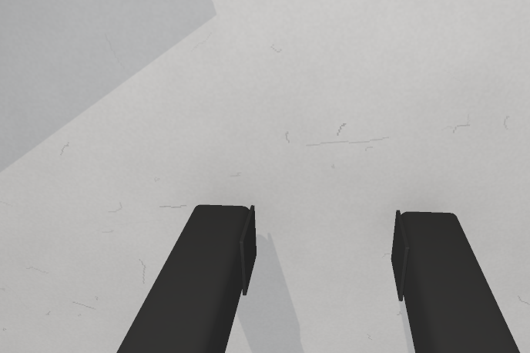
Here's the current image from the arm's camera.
the move, not forward, that aims the claw at the spot at (400, 332) in metres? Just the number. Use signs: + is right and up.
0.021, -0.037
How far to go forward till I'm level with the spot at (354, 193) in metres? Just the number.
0.005
Looking at the image, how far left or right of the fingertips is the spot at (354, 193) in metres? Just the number. Use signs: + is right.
0.007
how much further forward from fingertips to the spot at (400, 332)
I need it in metres. Just the number.
0.008
In the camera on the hand, the spot at (354, 193) is how much up or down from the gripper center line in metres? Just the number. Use signs: + is up.
0.007
